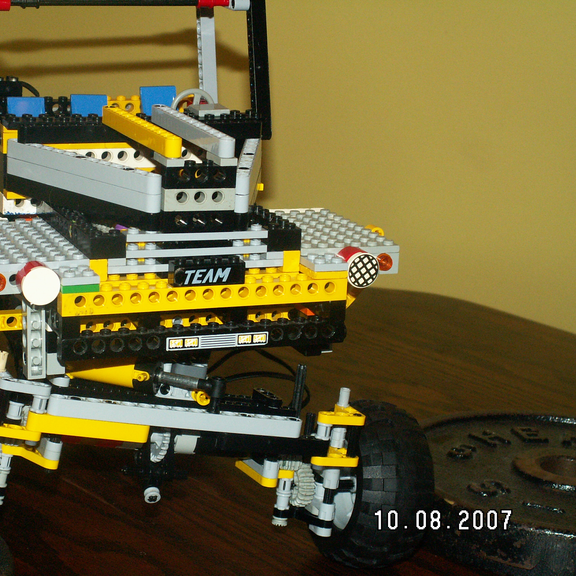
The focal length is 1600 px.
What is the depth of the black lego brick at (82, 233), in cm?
70.8
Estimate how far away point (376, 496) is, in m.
0.753
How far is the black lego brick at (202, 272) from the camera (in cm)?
67.7
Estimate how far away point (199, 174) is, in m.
0.672
